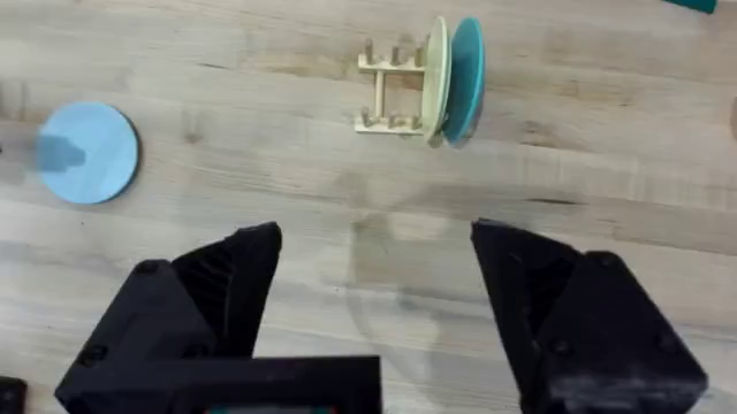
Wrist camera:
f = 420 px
Let's figure out how wide the blue plate is.
A) 11.9 centimeters
B) 25.2 centimeters
A
Could you estimate how far the blue plate is from the camera?
A) 47.1 centimeters
B) 85.6 centimeters
A
Checking: how far is the rack from my camera right now?
A) 46.5 centimeters
B) 219.1 centimeters
C) 101.0 centimeters
D) 21.4 centimeters
A
